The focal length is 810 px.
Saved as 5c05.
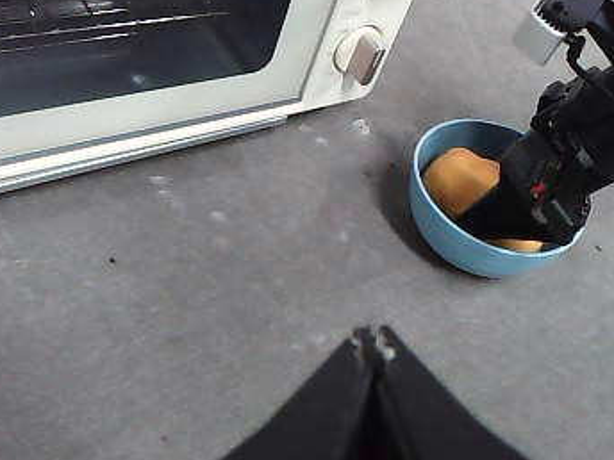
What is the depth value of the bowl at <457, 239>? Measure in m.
0.497 m, roughly.

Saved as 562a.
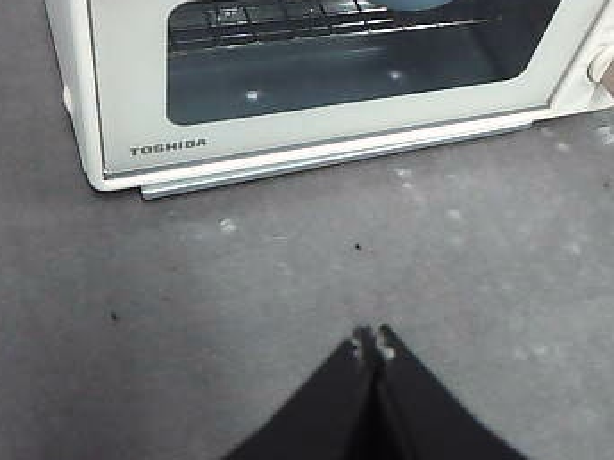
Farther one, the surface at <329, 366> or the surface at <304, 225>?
The surface at <304, 225> is further away.

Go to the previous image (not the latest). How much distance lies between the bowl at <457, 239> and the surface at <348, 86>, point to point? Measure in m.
Estimated: 0.140 m.

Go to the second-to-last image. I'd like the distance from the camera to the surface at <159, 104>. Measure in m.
It's roughly 0.475 m from the lens.

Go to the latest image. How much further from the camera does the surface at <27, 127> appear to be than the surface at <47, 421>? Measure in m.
It's 0.096 m deeper.

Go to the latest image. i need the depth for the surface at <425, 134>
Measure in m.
I'd estimate 0.514 m.

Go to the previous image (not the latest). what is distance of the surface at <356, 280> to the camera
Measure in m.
0.505 m or so.

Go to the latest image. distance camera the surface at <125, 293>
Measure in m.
I'd estimate 0.455 m.

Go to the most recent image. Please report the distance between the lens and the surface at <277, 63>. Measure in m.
0.464 m.

